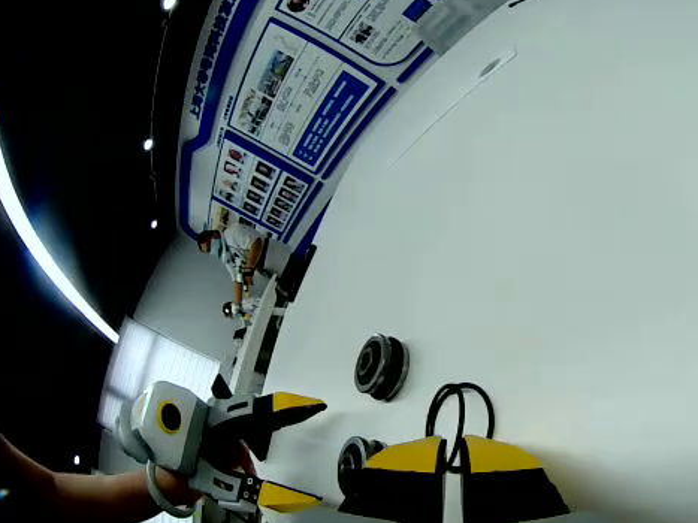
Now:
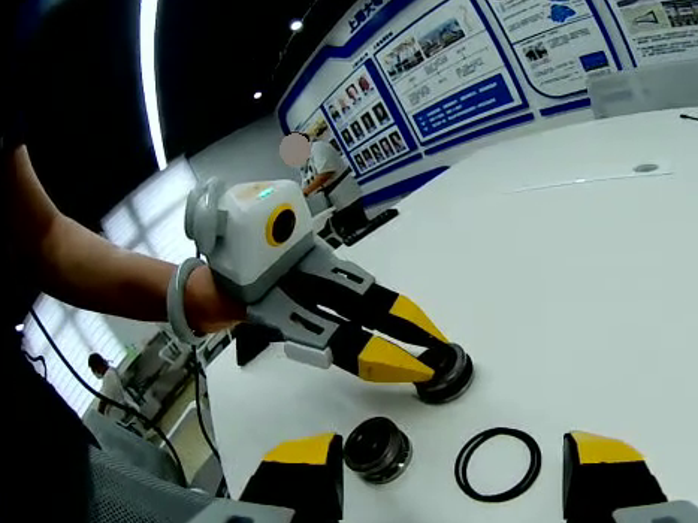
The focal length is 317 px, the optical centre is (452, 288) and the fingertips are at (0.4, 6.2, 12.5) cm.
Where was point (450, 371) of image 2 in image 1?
[378, 365]
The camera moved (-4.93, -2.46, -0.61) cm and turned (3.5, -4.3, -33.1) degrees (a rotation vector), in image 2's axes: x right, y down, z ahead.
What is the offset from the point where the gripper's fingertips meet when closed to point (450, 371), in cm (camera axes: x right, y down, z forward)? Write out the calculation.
Same point in image 1: (378, 365)
Lens distortion: small
Without the rotation = (378, 365) rotated by (-3.5, 4.3, 33.1) degrees = (366, 337)
Disparity in x = 366 - 450 = -84 px
Pixels from centre = 366 - 452 = -86 px
Depth = (focal length * move right - pixels from centre * move ahead) / disparity = (317 * (-4.93) - (-86) * (-0.61)) / (-84) = (-1562.81 - 52.46) / (-84) = -1615.27 / (-84) = 19.2 cm
Right of the camera ~ -0.1 cm
Down from the camera ~ 5.2 cm
Offset = (right, down, depth) - fingertips = (-0.1, 5.2, 19.2) - (0.4, 6.2, 12.5) = (-0.5, -1.0, 6.7) cm
Would closing now pinch that exact spot? no
